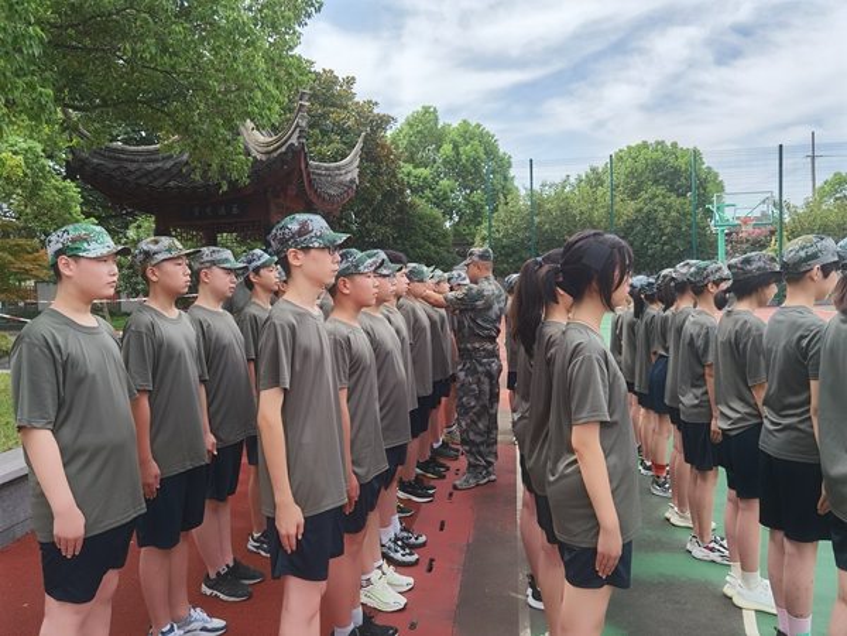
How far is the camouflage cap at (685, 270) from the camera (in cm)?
402.1
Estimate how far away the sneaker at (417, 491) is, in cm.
472.6
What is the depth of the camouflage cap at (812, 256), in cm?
254.6
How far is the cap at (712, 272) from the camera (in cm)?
365.4
